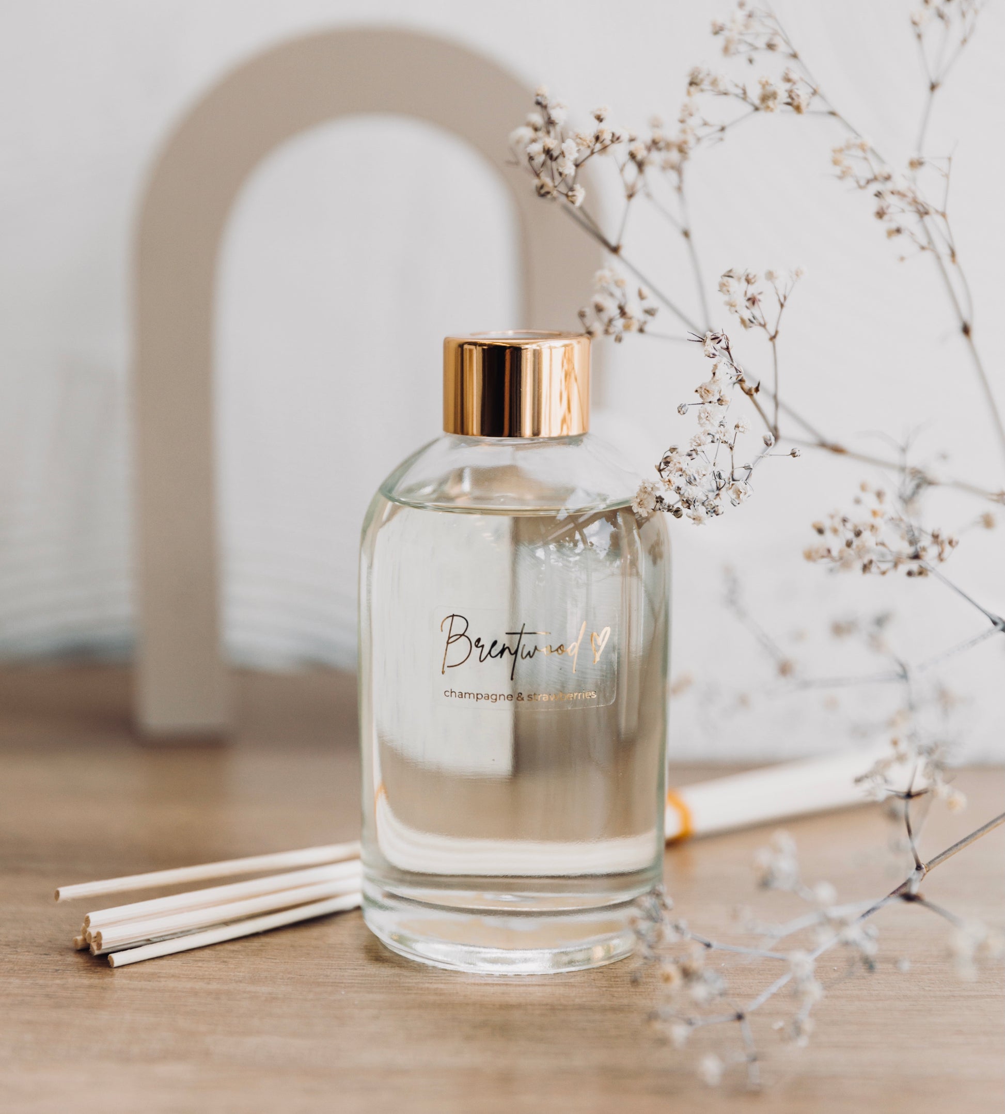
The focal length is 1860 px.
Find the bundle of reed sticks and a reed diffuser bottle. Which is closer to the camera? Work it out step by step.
Bundle of reed sticks: pixel (336, 863), depth ≈ 46.0 cm
Reed diffuser bottle: pixel (512, 675), depth ≈ 39.8 cm
Depths: 39.8 < 46.0
Closer: reed diffuser bottle
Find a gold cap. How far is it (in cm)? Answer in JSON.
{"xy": [516, 385], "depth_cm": 39.4}
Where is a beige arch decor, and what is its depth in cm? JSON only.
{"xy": [189, 307], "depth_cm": 53.1}
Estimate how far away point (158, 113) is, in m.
0.572
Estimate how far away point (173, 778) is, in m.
0.523
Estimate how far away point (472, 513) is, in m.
0.403
